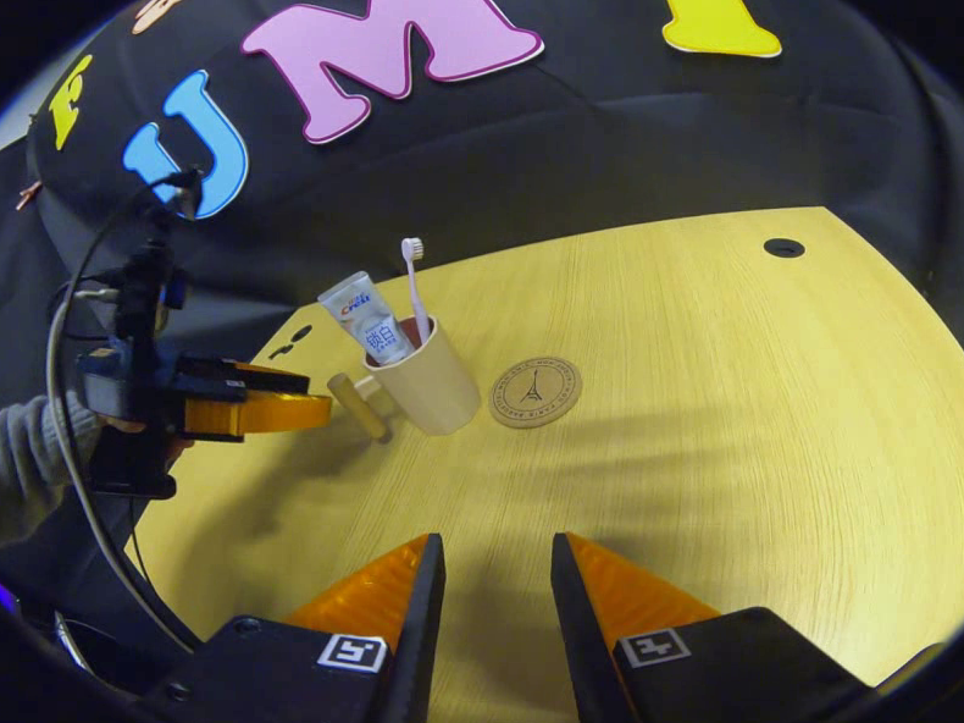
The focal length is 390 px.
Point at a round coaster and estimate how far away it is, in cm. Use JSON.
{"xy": [538, 385], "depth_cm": 36.2}
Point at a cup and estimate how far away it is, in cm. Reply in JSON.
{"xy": [430, 385], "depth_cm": 34.2}
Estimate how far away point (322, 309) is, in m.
0.811
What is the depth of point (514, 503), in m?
0.276
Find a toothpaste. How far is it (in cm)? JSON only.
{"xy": [354, 302], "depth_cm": 31.3}
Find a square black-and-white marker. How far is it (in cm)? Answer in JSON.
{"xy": [354, 653], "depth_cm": 6.6}
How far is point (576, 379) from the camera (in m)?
0.347
